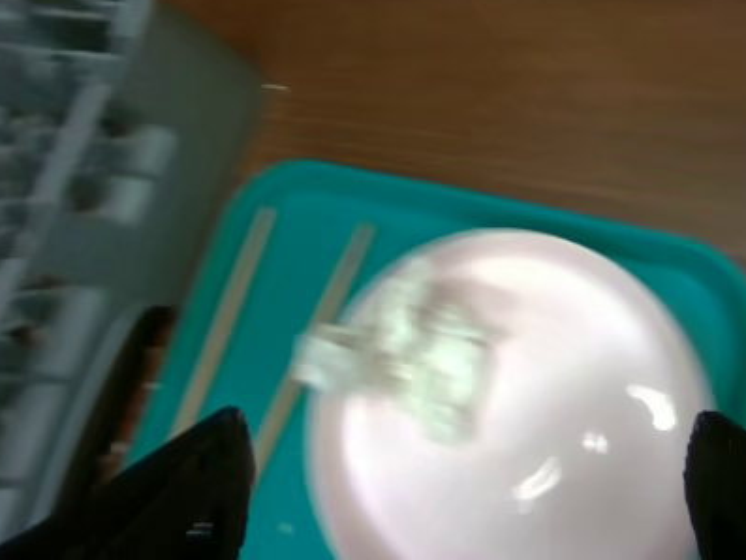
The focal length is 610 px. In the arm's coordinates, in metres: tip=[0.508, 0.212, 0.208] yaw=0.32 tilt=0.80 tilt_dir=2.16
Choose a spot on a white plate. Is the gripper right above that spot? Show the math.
White plate: at (560, 485)
Spot straight below the gripper: (583, 436)
Error right in the image: about -0.011 m
Error up in the image: about -0.021 m
Image right, in the arm's axes = (cos(yaw), sin(yaw)) = (cos(0.32), sin(0.32)) = (0.949, 0.315)
Image up, in the arm's axes = (-sin(yaw), cos(yaw)) = (-0.315, 0.949)
Move = error right * image right + error up * image up = -0.011 * (0.949, 0.315) + (-0.021) * (-0.315, 0.949) = (-0.004, -0.023) m
Goal = tip + move = (0.508, 0.212) + (-0.004, -0.023) = (0.504, 0.189) m
Distance to move = sqrt((-0.004)^2 + (-0.023)^2) = 0.023 m
Lined up (within 0.02 m)? 0.023 >= 0.02, so no
